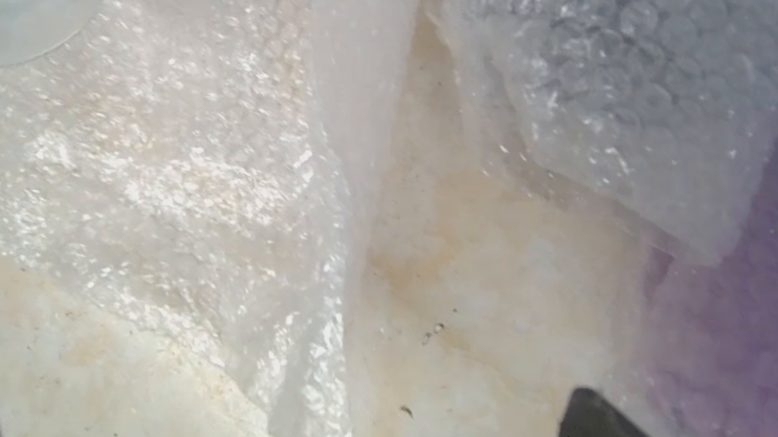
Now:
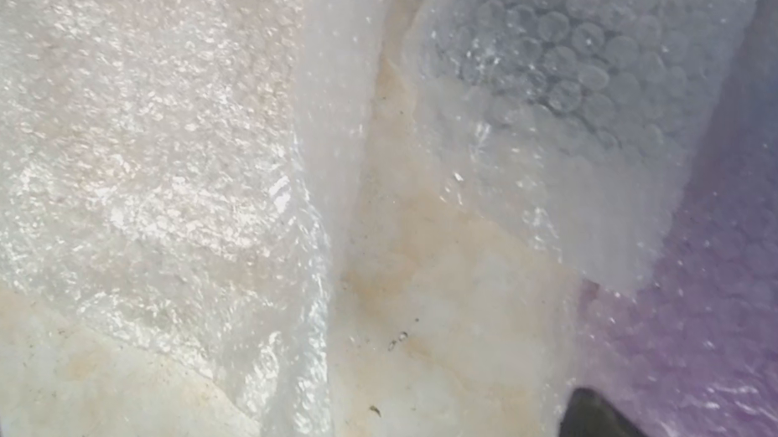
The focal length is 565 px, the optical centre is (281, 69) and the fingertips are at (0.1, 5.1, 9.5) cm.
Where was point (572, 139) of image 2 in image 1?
[647, 67]
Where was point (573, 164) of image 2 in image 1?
[648, 95]
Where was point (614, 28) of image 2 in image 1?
out of view
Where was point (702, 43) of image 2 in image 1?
out of view
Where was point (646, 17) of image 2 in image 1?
out of view
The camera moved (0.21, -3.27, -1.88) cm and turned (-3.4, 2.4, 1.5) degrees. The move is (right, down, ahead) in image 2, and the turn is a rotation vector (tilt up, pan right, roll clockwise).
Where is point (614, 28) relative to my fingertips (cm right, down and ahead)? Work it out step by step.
Same point in image 1: out of view, so can't triangulate
Depth by eye ≈ 17.9 cm
Right of the camera = (x − centre x) × depth / focal length = (614 − 281) × 17.9 / 565 = 10.5 cm
Down from the camera = (y − centre y) × depth / focal length = (28 − 69) × 17.9 / 565 = -1.3 cm
From the fingertips = (right, down, depth) − fingertips = (10.5, -1.3, 17.9) − (0.1, 5.1, 9.5) = (10.4, -6.4, 8.4) cm
Between the fingers? no
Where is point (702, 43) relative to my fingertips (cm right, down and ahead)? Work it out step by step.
Same point in image 1: out of view, so can't triangulate
Depth by eye ≈ 17.3 cm
Right of the camera = (x − centre x) × depth / focal length = (702 − 281) × 17.3 / 565 = 12.9 cm
Down from the camera = (y − centre y) × depth / focal length = (43 − 69) × 17.3 / 565 = -0.8 cm
From the fingertips = (right, down, depth) − fingertips = (12.9, -0.8, 17.3) − (0.1, 5.1, 9.5) = (12.8, -5.9, 7.8) cm
Between the fingers? no
